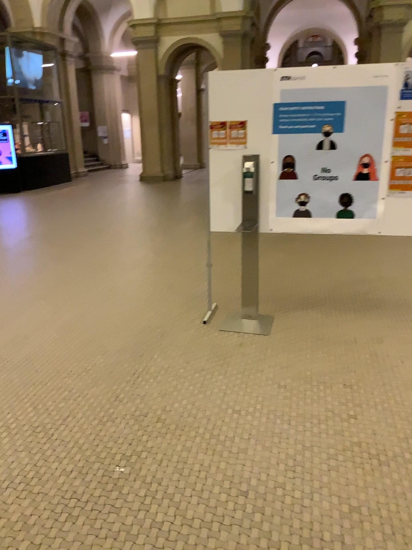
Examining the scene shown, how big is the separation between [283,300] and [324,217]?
97 cm

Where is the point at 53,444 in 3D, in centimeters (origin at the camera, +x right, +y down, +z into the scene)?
(-77, 89, 230)

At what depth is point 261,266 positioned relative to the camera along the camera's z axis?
4.85 meters

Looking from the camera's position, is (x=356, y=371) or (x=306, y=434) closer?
(x=306, y=434)

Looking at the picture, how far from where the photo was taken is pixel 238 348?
3293 mm

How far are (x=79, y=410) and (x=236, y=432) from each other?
0.90 m

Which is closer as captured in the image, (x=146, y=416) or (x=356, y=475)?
(x=356, y=475)

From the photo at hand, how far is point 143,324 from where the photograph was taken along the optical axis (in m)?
3.71

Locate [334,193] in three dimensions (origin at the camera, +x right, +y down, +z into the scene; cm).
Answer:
(97, -57, 342)

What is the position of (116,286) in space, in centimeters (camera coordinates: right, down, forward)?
(-90, 17, 459)

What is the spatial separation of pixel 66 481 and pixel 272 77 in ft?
9.42

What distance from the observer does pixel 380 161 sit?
3264 millimetres

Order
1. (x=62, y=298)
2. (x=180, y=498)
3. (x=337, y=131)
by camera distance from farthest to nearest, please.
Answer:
(x=62, y=298) → (x=337, y=131) → (x=180, y=498)

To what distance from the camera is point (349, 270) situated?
467cm

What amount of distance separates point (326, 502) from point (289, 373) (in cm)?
106

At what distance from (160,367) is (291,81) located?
2219mm

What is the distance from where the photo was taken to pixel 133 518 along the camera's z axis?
6.16 feet

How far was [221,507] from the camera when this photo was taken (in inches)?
75.2

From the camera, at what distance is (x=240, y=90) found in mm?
3363

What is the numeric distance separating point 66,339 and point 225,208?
62.8 inches

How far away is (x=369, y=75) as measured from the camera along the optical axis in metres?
3.15

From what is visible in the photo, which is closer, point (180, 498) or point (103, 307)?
point (180, 498)

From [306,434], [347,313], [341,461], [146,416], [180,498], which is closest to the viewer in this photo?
[180,498]
